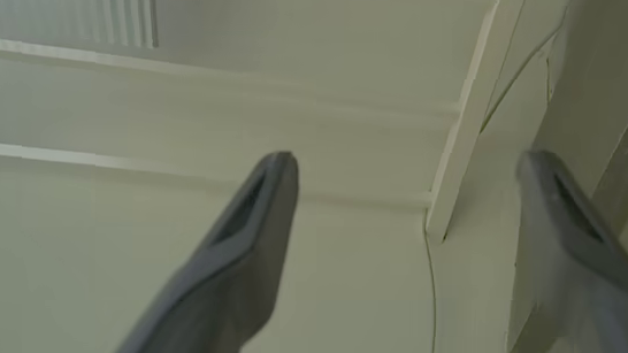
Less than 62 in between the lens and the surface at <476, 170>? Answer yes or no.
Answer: yes
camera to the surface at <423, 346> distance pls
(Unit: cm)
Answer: The camera is 100.5 cm from the surface at <423, 346>.
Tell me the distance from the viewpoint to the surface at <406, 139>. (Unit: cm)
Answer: Estimated at 103.7 cm.
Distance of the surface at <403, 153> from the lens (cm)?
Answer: 103.3 cm or so.
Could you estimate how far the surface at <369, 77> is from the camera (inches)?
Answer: About 42.0 in.
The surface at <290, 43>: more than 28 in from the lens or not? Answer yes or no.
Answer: yes
